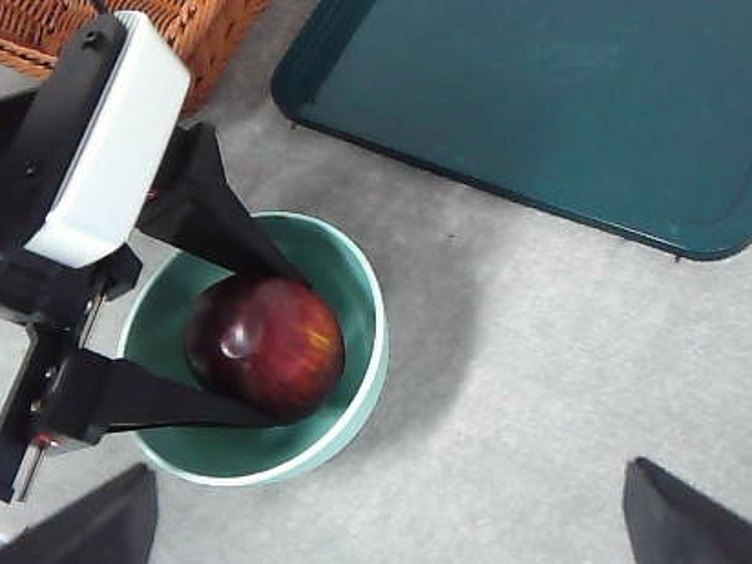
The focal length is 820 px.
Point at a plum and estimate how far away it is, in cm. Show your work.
Position in the image: (269, 344)
Opposite edges: (194, 312), (342, 369)
Apparent size = sqrt((342 - 194)^2 + (369 - 312)^2) = 159 px
Real size ≈ 6.4 cm
Depth = focal length * real size / apparent size = 820 * 6.4 / 159 = 33.0 cm
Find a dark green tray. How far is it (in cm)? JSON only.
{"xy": [595, 73], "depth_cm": 40.7}
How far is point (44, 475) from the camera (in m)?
0.404
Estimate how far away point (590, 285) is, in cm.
36.6
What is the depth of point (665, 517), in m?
0.105
